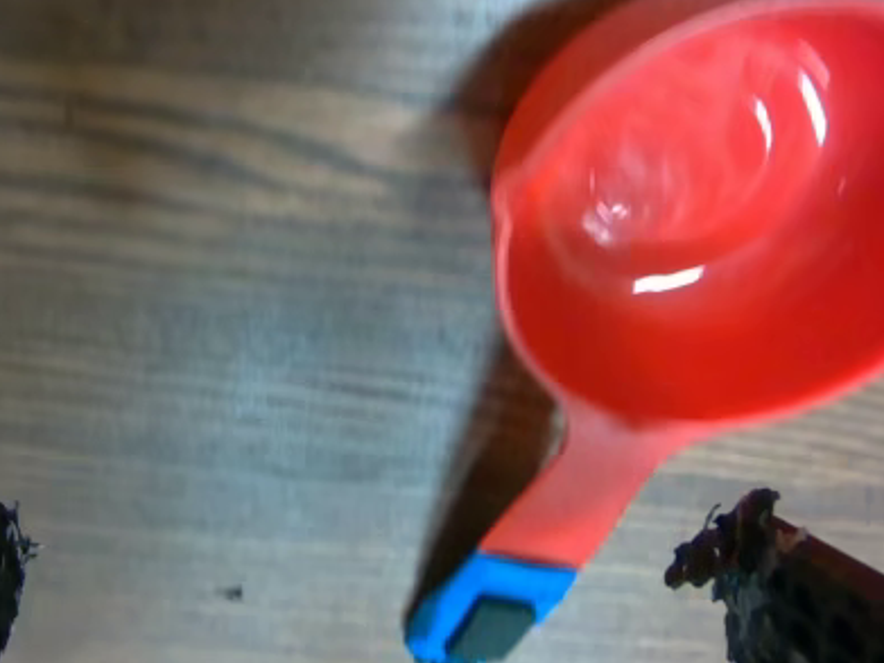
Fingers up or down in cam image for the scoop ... up
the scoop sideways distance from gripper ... right by 61 mm
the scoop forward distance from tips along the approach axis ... 41 mm
